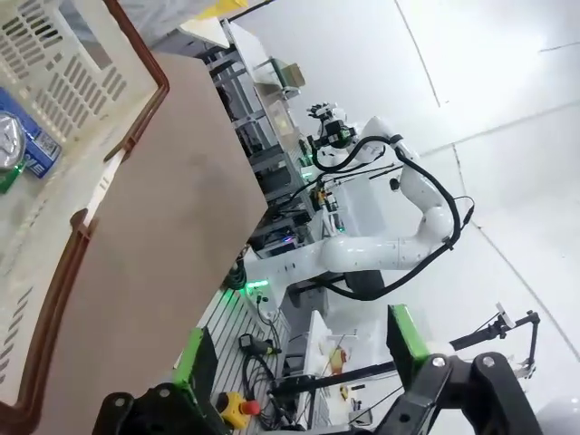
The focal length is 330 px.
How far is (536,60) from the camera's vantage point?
3.12 m

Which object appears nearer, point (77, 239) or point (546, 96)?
point (77, 239)

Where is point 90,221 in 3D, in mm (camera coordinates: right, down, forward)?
(-133, -1, 190)

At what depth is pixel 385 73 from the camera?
3.85m

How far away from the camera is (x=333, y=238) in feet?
3.31

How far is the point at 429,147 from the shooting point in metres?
4.11

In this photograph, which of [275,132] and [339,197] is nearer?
[275,132]

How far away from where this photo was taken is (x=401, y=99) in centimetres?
394.4

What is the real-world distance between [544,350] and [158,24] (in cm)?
308.5

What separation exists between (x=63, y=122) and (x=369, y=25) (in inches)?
167.00

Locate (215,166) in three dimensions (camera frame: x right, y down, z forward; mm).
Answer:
(-211, -158, 894)

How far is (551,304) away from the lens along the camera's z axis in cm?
226.1

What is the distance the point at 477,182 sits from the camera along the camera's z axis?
4106 mm

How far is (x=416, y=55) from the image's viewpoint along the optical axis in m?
3.62

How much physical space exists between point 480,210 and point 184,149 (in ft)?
15.18

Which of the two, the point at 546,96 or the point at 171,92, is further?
the point at 546,96

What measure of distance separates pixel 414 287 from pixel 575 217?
7.578 feet
